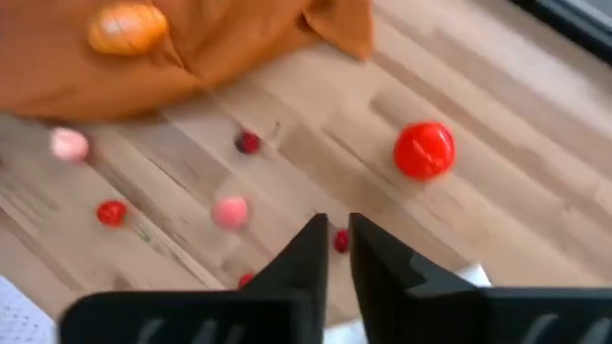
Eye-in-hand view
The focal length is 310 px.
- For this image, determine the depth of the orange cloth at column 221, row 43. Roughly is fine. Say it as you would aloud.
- Thirty centimetres.
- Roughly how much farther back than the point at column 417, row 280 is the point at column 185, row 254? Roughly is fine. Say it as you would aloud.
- Twenty-four centimetres.
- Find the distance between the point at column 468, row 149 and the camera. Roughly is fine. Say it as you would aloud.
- Thirty-one centimetres.
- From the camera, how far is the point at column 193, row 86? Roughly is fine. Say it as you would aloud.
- Twenty-nine centimetres.
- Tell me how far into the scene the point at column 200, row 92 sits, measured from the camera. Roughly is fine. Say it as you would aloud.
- Thirty-three centimetres.
